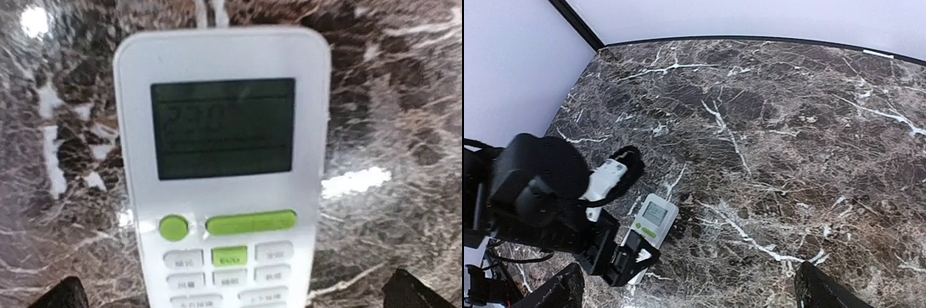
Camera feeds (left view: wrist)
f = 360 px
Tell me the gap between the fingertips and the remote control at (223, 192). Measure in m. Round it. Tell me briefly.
Straight-line range from the fingertips to the remote control at (223, 192): 0.03 metres.
